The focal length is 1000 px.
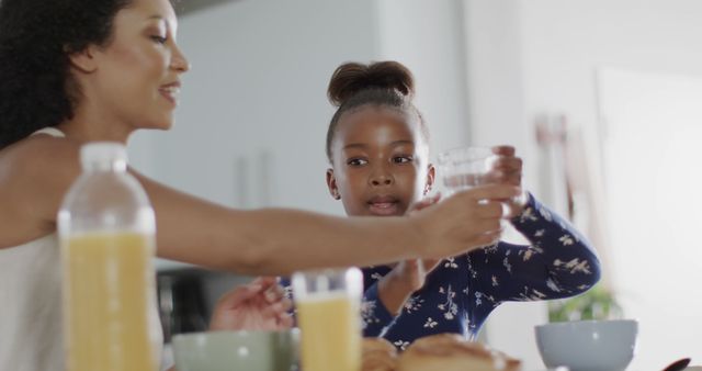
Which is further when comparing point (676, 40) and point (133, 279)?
point (676, 40)

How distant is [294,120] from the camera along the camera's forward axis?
12.2ft

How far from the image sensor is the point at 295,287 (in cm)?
89

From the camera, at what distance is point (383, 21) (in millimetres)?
3414

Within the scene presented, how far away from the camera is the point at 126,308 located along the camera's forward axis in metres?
0.85

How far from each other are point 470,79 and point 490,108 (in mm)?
124

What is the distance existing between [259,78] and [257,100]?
0.08 meters

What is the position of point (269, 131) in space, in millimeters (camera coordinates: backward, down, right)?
(-3816, -206, -311)

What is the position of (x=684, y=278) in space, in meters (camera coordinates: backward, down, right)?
(-5.67, 0.52, 1.89)

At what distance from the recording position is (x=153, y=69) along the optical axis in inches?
56.8

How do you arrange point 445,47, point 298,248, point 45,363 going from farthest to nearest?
point 445,47
point 45,363
point 298,248

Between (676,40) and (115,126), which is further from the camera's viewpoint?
(676,40)

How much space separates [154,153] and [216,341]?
3236 millimetres

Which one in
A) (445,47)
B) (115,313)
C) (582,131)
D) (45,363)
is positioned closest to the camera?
(115,313)

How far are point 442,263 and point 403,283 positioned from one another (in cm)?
50

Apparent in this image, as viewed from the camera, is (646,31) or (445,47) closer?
(445,47)

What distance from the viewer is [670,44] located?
5.73m

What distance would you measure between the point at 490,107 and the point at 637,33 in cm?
243

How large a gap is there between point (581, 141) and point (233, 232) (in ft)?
14.5

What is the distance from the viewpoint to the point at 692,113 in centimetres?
575

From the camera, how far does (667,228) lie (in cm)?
563

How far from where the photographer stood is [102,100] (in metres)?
1.47

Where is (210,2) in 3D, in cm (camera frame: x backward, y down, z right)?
(-398, -72, -56)
